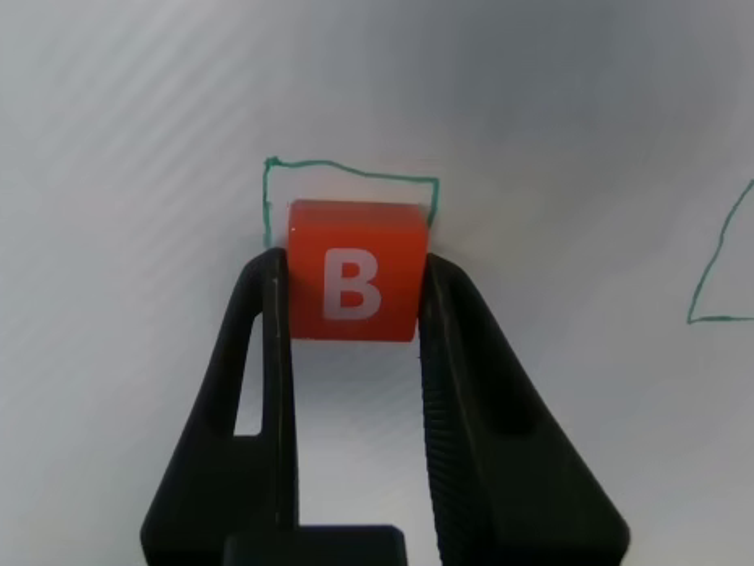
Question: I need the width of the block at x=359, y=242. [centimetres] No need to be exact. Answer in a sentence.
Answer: For the block at x=359, y=242, the width is 3 centimetres.

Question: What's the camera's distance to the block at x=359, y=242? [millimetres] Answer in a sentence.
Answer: The z-distance from the camera to the block at x=359, y=242 is 110 millimetres.

